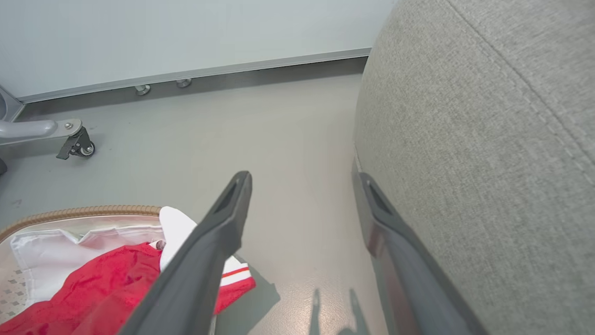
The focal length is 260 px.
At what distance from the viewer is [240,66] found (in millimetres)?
559

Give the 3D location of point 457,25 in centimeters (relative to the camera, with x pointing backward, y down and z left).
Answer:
(-16.3, -9.3, -10.6)

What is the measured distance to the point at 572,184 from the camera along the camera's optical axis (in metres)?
0.10

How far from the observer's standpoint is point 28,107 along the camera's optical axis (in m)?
0.68

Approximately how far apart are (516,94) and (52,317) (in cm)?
52.2

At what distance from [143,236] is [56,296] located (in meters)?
0.15

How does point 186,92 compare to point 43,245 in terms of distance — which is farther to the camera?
point 186,92

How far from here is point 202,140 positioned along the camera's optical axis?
55.3 centimetres

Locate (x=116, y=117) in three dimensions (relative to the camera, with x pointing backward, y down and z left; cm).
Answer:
(-61.9, -12.3, 44.9)

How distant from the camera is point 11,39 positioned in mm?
457

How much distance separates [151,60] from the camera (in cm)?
53.0

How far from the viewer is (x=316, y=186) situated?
1.537 feet

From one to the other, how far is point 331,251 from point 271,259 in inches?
3.76

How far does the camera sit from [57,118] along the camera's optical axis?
0.64 metres

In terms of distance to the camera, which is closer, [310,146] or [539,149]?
[539,149]

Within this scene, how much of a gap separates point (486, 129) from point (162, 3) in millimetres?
531

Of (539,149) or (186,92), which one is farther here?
(186,92)

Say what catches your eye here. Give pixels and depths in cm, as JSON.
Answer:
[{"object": "seat", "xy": [509, 127], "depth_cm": 12.7}, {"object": "basket", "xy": [62, 214], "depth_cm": 31.3}, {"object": "caster", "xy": [75, 145], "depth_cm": 51.6}]
